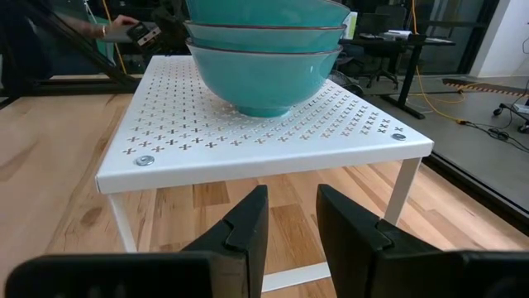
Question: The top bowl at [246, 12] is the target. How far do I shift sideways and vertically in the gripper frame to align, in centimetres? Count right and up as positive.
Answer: [-2.4, 7.6]

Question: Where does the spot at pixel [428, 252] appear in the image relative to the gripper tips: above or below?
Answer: Below.

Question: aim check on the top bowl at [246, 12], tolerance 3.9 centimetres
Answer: Nope.

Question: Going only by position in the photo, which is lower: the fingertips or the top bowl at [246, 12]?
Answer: The fingertips.

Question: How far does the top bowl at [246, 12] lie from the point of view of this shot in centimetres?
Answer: 15.3

